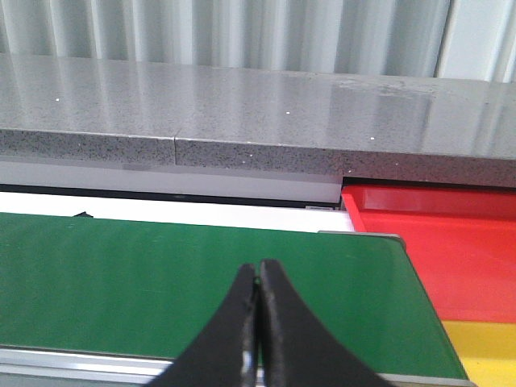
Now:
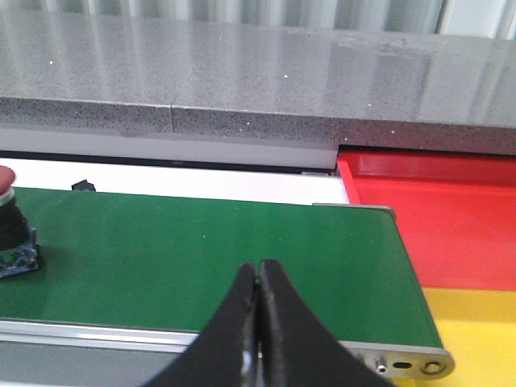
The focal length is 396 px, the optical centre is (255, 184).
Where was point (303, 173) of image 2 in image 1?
[307, 207]
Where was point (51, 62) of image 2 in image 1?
[57, 99]
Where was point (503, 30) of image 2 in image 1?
[499, 74]
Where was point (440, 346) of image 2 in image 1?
[465, 378]
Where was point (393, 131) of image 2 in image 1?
[397, 163]
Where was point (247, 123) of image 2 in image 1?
[250, 155]
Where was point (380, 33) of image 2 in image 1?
[380, 76]
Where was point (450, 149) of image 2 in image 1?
[456, 182]
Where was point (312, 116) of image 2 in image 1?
[315, 148]
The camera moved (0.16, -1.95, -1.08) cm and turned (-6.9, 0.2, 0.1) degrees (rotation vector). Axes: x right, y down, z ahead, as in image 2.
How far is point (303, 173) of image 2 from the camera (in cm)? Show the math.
Match in image 1: (307, 207)
Lens distortion: small
With the camera's turn undone = (307, 207) rotated by (6.9, -0.2, -0.1) degrees = (306, 159)
Disparity in y = 159 - 173 = -14 px
Pixels from centre = 159 - 184 = -25 px
Depth = (focal length · move down - pixels from centre · move ahead) / disparity = (396 · (-1.95) - (-25) · (-1.08)) / (-14) = (-772.2 - 27) / (-14) = -799.2 / (-14) = 57.1 cm
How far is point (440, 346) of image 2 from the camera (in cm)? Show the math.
Match in image 1: (465, 378)
Lens distortion: small
With the camera's turn undone = (465, 378) rotated by (6.9, -0.2, -0.1) degrees = (453, 321)
Disparity in y = 321 - 346 = -25 px
Pixels from centre = 321 - 184 = 137 px
Depth = (focal length · move down - pixels from centre · move ahead) / disparity = (396 · (-1.95) - 137 · (-1.08)) / (-25) = (-772.2 - (-147.96)) / (-25) = -624.24 / (-25) = 25.0 cm
